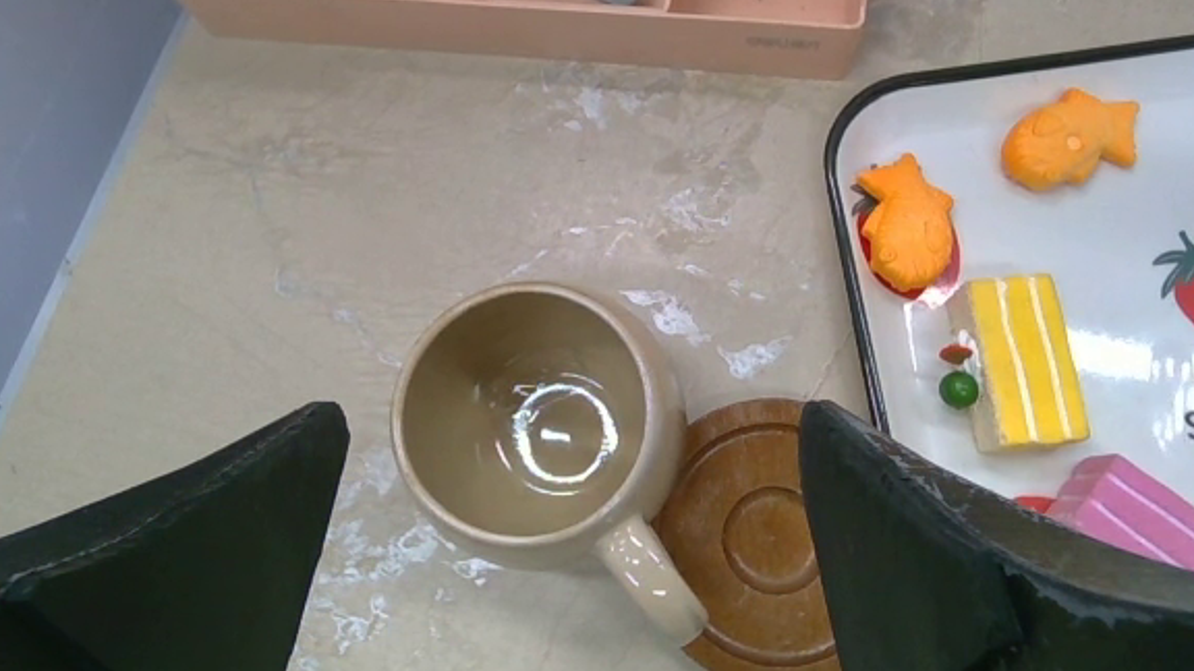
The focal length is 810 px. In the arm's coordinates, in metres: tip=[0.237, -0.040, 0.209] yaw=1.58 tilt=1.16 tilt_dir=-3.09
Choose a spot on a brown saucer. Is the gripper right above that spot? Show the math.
Brown saucer: pixel (734, 531)
Spot straight below the gripper: (620, 476)
Error right in the picture: about 0.038 m
Error up in the picture: about -0.014 m
Picture right, in the arm's axes = (cos(yaw), sin(yaw)) = (cos(1.58), sin(1.58)) = (-0.009, 1.000)
Picture up, in the arm's axes = (-sin(yaw), cos(yaw)) = (-1.000, -0.009)
Move = error right * picture right + error up * picture up = 0.038 * (-0.009, 1.000) + (-0.014) * (-1.000, -0.009) = (0.014, 0.038) m
New position = tip + move = (0.237, -0.040) + (0.014, 0.038) = (0.251, -0.002) m
Length of the move = sqrt(0.014^2 + 0.038^2) = 0.040 m
Lined up (within 0.02 m)? 0.040 >= 0.02, so no
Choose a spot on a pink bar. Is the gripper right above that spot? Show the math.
Pink bar: pixel (1112, 500)
Spot straight below the gripper: (620, 476)
Error right in the picture: about 0.170 m
Error up in the picture: about -0.007 m
Picture right, in the arm's axes = (cos(yaw), sin(yaw)) = (cos(1.58), sin(1.58)) = (-0.009, 1.000)
Picture up, in the arm's axes = (-sin(yaw), cos(yaw)) = (-1.000, -0.009)
Move = error right * picture right + error up * picture up = 0.170 * (-0.009, 1.000) + (-0.007) * (-1.000, -0.009) = (0.005, 0.170) m
New position = tip + move = (0.237, -0.040) + (0.005, 0.170) = (0.242, 0.130) m
Length of the move = sqrt(0.005^2 + 0.170^2) = 0.170 m
Lined up (within 0.02 m)? 0.170 >= 0.02, so no
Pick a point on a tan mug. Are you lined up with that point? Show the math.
Tan mug: pixel (535, 411)
Spot straight below the gripper: (620, 476)
Error right in the picture: about -0.042 m
Error up in the picture: about 0.033 m
Picture right, in the arm's axes = (cos(yaw), sin(yaw)) = (cos(1.58), sin(1.58)) = (-0.009, 1.000)
Picture up, in the arm's axes = (-sin(yaw), cos(yaw)) = (-1.000, -0.009)
Move = error right * picture right + error up * picture up = -0.042 * (-0.009, 1.000) + 0.033 * (-1.000, -0.009) = (-0.033, -0.042) m
New position = tip + move = (0.237, -0.040) + (-0.033, -0.042) = (0.204, -0.082) m
Length of the move = sqrt((-0.033)^2 + (-0.042)^2) = 0.053 m
Lined up (within 0.02 m)? 0.053 >= 0.02, so no
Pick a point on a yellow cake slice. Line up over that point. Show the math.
Yellow cake slice: pixel (1029, 406)
Spot straight below the gripper: (620, 476)
Error right in the picture: about 0.146 m
Error up in the picture: about 0.027 m
Picture right, in the arm's axes = (cos(yaw), sin(yaw)) = (cos(1.58), sin(1.58)) = (-0.009, 1.000)
Picture up, in the arm's axes = (-sin(yaw), cos(yaw)) = (-1.000, -0.009)
Move = error right * picture right + error up * picture up = 0.146 * (-0.009, 1.000) + 0.027 * (-1.000, -0.009) = (-0.028, 0.146) m
New position = tip + move = (0.237, -0.040) + (-0.028, 0.146) = (0.209, 0.106) m
Length of the move = sqrt((-0.028)^2 + 0.146^2) = 0.149 m
Lined up before the move (within 0.02 m)? 0.149 >= 0.02, so no
